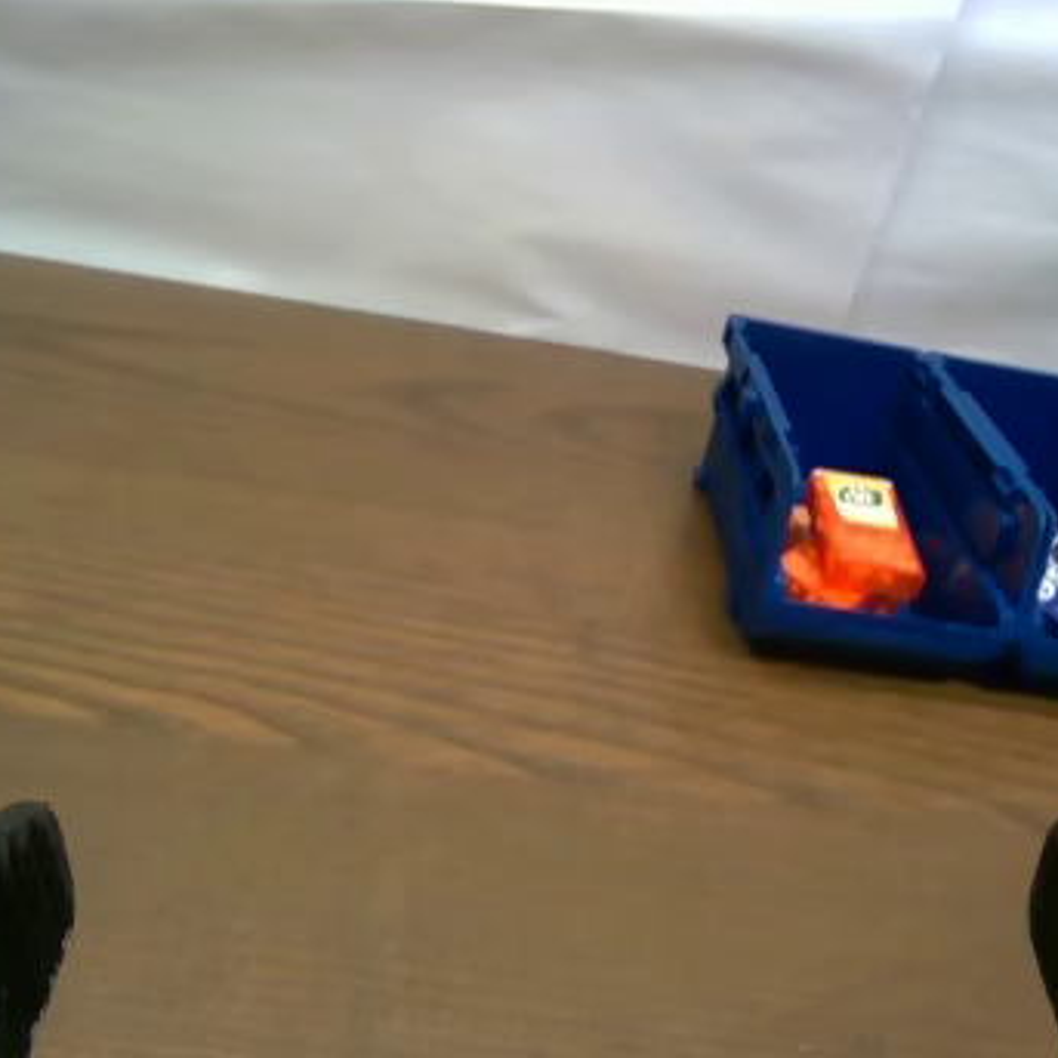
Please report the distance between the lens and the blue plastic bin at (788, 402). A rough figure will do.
494 mm
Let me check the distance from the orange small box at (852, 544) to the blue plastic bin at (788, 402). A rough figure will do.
122 mm
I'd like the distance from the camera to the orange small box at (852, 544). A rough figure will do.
392 mm
